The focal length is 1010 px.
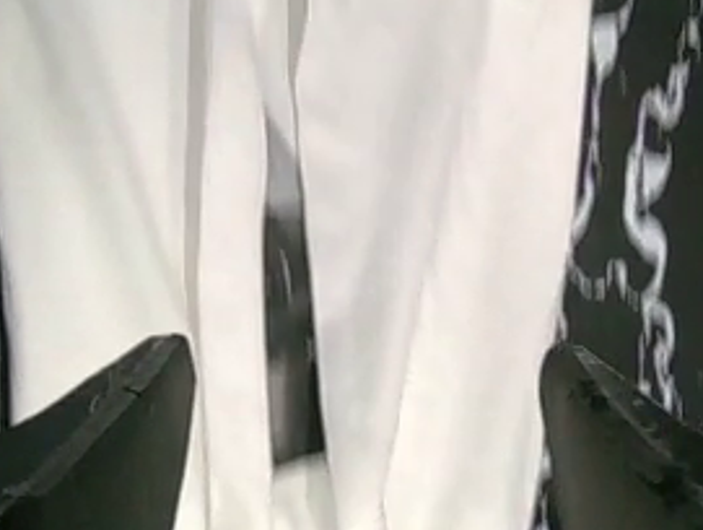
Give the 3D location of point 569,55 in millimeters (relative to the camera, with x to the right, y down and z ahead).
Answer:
(82, -78, 375)

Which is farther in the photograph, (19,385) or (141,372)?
(19,385)

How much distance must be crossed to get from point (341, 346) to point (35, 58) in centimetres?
14.4

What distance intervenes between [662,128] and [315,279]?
16.3 centimetres

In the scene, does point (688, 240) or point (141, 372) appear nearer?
point (141, 372)

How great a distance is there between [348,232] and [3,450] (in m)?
0.26

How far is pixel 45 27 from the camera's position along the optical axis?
0.30m

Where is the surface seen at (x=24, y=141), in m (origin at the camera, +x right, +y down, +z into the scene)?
(-0.097, -0.037, 0.302)

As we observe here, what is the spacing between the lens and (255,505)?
363mm

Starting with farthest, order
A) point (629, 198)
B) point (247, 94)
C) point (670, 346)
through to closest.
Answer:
point (670, 346)
point (629, 198)
point (247, 94)

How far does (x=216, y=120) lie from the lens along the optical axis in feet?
1.07

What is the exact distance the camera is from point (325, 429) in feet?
1.22

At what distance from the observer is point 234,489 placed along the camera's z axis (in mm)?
357

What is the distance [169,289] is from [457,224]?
0.358ft

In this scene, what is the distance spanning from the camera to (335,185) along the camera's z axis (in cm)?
34.9

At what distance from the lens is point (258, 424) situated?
356 mm

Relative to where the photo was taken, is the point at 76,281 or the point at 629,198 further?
the point at 629,198

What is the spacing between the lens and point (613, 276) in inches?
16.52

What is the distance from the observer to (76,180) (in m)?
0.31

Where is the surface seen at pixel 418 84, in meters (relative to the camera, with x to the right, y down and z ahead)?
(0.024, -0.063, 0.352)

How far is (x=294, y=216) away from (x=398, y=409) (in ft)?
0.28

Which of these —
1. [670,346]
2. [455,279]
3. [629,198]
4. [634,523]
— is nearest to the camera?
[634,523]

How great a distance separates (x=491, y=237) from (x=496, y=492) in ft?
0.34
